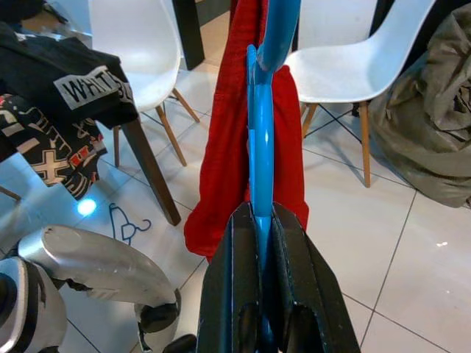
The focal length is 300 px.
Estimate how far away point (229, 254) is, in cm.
7.7
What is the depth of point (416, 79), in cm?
104.6
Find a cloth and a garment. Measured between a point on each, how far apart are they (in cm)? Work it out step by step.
Cloth: at (421, 118), depth ~ 102.8 cm
Garment: at (74, 82), depth ~ 60.7 cm
Difference across the image ~ 97.4 cm
Depth difference = 102.8 - 60.7 = 42.1 cm
Total distance = sqrt(difference across the image**2 + depth difference**2) = sqrt(97.4**2 + 42.1**2) = 106.1 cm
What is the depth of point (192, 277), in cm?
103.0
